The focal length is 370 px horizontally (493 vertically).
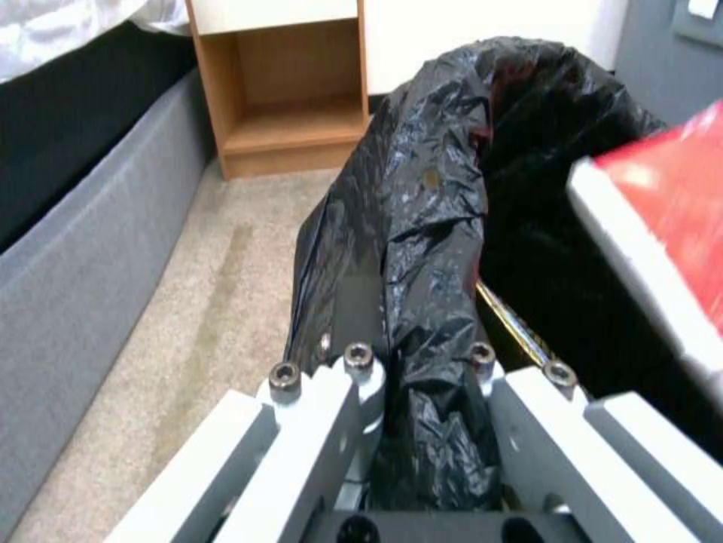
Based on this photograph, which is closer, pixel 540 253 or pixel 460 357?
pixel 460 357

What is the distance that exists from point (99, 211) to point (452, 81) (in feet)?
2.049

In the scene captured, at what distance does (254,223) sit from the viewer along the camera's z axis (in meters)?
0.850

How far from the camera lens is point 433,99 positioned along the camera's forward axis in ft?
0.412

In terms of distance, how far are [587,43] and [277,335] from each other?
1.187 m

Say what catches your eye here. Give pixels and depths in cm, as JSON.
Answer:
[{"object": "black liner", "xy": [429, 248], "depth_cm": 10.7}]

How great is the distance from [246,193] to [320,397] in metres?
0.926

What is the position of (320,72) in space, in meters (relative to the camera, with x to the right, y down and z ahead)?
(-0.125, -0.472, 1.170)

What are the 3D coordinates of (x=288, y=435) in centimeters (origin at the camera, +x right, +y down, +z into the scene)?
(-1.4, 2.4, 7.3)

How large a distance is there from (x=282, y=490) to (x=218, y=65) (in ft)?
3.444

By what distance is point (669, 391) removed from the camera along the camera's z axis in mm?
206

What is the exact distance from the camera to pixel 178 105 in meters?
0.890

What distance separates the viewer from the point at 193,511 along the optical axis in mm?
62

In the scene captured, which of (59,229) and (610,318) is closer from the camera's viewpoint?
(610,318)

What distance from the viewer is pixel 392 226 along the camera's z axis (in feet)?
0.360

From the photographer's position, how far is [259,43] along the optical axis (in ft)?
3.707

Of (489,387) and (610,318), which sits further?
(610,318)

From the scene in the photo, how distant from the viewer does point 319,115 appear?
1.082m
